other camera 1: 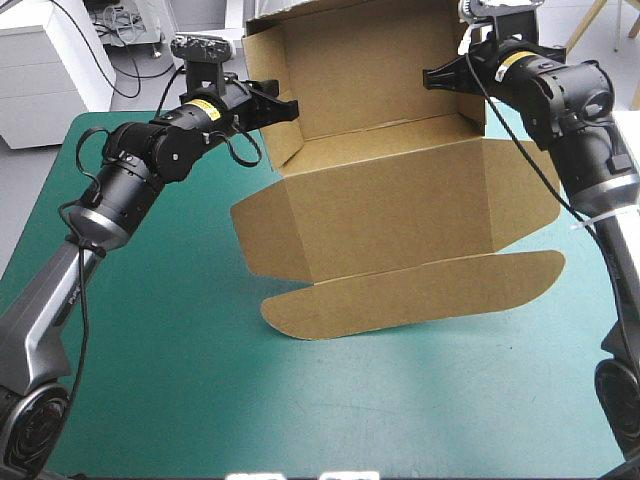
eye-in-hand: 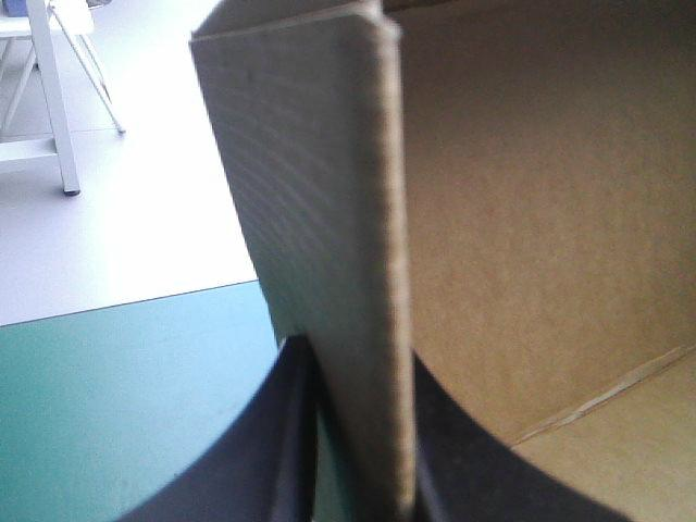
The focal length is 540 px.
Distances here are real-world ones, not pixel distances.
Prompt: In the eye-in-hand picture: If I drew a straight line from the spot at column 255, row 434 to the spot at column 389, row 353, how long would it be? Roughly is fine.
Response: ~24 mm

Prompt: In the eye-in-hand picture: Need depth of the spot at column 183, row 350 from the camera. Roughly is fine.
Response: ~502 mm

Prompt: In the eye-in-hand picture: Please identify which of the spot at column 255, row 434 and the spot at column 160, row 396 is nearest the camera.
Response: the spot at column 255, row 434

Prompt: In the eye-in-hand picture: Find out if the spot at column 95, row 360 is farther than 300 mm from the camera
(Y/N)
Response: Y

